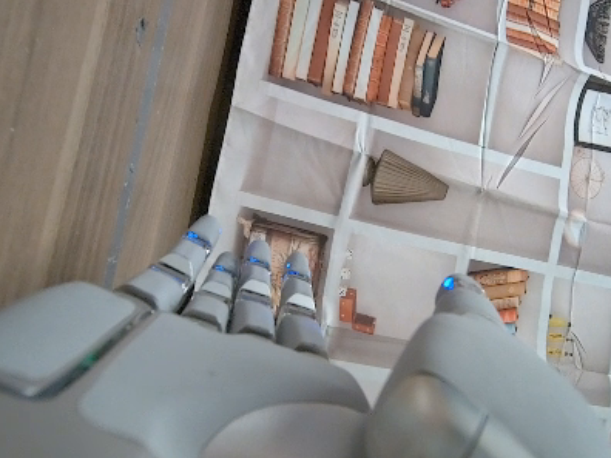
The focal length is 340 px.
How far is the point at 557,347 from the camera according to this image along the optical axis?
20.59 inches

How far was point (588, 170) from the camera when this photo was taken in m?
0.558

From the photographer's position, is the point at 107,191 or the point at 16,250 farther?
the point at 107,191

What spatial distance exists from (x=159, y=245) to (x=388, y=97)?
14.73 inches

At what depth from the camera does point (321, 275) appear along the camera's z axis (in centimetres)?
49.2

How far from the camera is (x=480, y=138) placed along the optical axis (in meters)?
0.536

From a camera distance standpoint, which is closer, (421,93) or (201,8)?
(201,8)

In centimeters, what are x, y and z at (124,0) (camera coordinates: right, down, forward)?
(-10.4, -12.1, 21.0)

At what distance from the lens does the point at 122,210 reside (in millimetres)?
256

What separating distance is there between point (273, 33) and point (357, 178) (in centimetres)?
21.7

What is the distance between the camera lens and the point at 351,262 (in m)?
0.501

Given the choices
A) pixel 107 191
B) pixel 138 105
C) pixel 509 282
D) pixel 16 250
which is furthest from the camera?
pixel 509 282

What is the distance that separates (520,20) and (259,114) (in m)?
0.457

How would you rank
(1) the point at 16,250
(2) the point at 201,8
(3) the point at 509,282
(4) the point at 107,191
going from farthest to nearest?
(3) the point at 509,282
(2) the point at 201,8
(4) the point at 107,191
(1) the point at 16,250

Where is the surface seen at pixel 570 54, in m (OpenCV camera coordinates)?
(0.444, -0.269, 0.572)

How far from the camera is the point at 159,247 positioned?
0.358m

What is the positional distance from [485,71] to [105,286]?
0.585 m

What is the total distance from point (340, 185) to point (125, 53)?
0.324m

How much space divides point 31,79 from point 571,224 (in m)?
0.679

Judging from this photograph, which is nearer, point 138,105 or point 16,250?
point 16,250

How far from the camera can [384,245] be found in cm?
50.9

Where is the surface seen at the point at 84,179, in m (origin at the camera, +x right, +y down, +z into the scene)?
(-0.122, -0.025, 0.198)

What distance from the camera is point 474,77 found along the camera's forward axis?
0.542 metres
